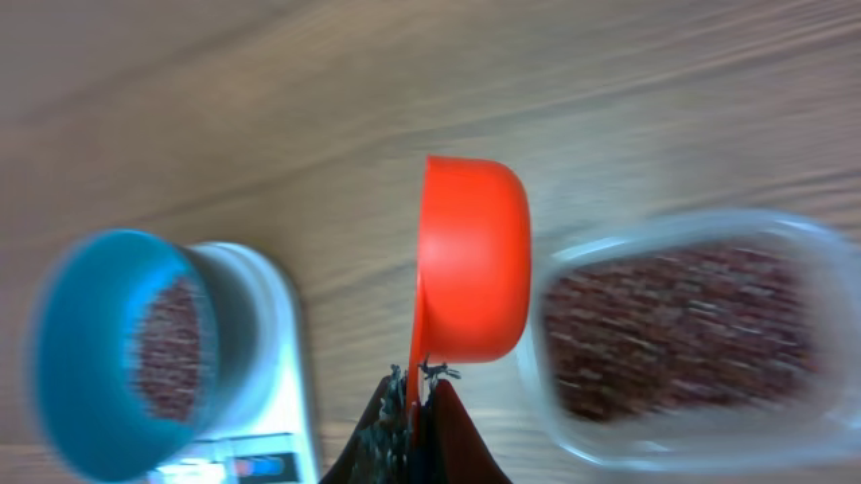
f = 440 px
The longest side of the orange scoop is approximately 5.5 cm.
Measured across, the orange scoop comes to 2.9 cm.
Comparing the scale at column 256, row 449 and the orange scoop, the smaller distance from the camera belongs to the orange scoop.
